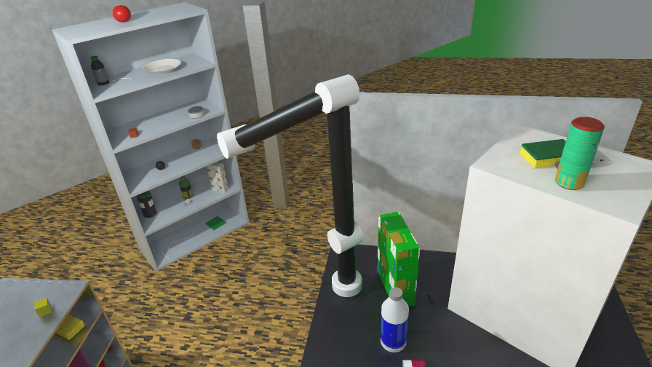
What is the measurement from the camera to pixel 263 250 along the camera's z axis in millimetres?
2609

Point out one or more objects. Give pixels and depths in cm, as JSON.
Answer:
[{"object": "bottle", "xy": [394, 322], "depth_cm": 103.2}, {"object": "can", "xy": [578, 152], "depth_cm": 80.4}, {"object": "box", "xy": [397, 255], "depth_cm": 108.9}, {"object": "sponge", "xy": [543, 153], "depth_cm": 91.7}]

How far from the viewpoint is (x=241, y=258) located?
2564 millimetres

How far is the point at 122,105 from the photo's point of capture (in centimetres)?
225.8

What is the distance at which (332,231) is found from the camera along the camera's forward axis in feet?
3.762

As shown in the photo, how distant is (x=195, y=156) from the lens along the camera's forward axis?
2.500 m

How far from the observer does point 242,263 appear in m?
2.529

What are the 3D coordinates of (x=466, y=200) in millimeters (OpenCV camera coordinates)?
(315, 38, 986)

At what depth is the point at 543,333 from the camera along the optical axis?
1012mm

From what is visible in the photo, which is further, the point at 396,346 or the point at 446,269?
the point at 446,269

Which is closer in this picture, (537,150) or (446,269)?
(537,150)

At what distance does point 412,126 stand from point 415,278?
0.456 metres

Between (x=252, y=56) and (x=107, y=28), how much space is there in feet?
2.341

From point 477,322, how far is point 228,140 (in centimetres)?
78.6

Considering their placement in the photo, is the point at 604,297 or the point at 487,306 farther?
the point at 487,306

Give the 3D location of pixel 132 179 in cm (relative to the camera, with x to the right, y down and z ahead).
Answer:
(-102.5, -2.1, 233.4)

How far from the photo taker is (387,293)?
125.1cm

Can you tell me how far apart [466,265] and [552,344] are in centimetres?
25.2
